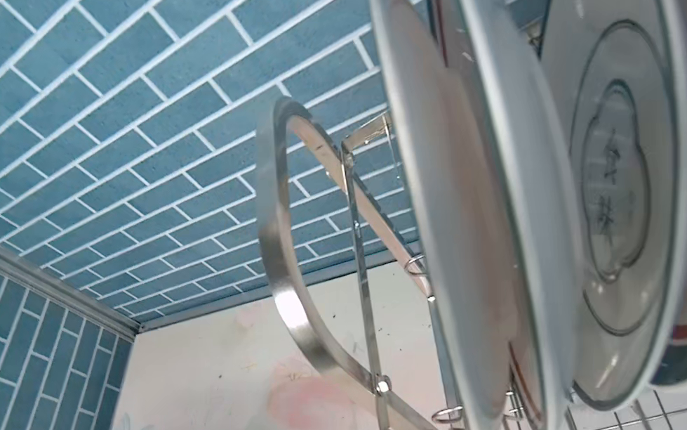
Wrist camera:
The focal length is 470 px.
Q1. Which is at less depth: the spot at pixel 198,304 or the spot at pixel 537,384?
A1. The spot at pixel 537,384

Q2. Which is at less depth: the spot at pixel 59,161 or the spot at pixel 18,298?
A2. The spot at pixel 59,161

Q3. Which is at less depth: the spot at pixel 285,15 or the spot at pixel 189,403?
A3. The spot at pixel 285,15

Q4. Estimate the camera's range to the spot at pixel 274,147.
A4. ~0.244 m

Q5. The spot at pixel 285,15 from the spot at pixel 59,161, distance?
A5. ~0.367 m

